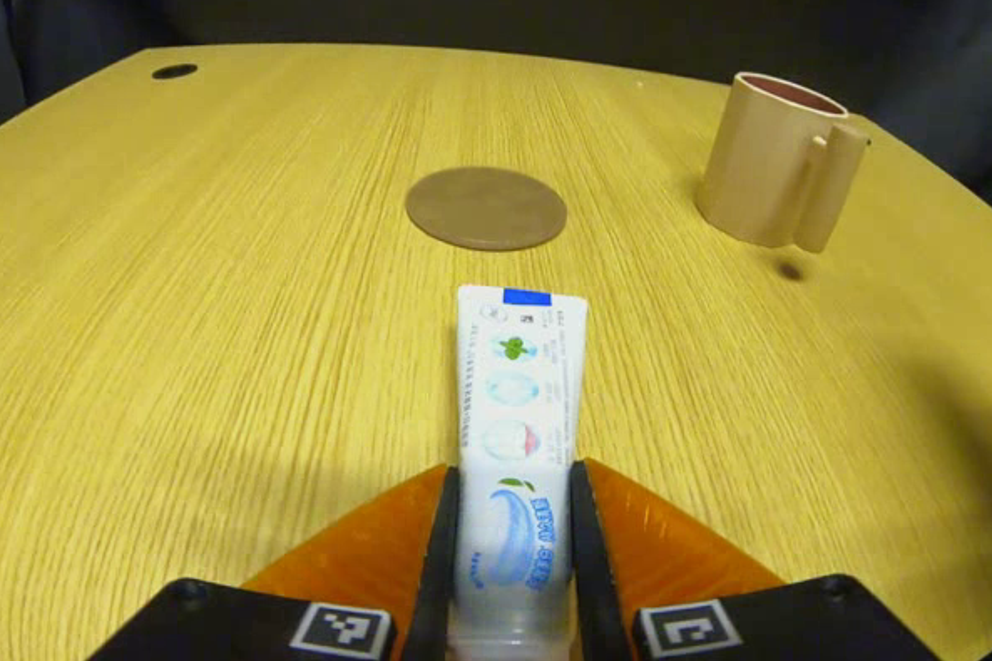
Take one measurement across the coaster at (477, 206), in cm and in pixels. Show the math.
Real size ≈ 8.8 cm
Edge pixels: (407, 209), (566, 209)
Size in pixels = 566 - 407 = 159 px
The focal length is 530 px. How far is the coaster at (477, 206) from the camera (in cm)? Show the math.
Distance = focal length · real size / size in pixels = 530 · 8.8 / 159 = 29.3 cm
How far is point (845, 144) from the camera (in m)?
0.23
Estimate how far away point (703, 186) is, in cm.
32.0
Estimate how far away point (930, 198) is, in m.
0.44
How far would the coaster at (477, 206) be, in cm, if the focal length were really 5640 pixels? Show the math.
Distance = focal length · real size / size in pixels = 5640 · 8.8 / 159 = 312.2 cm
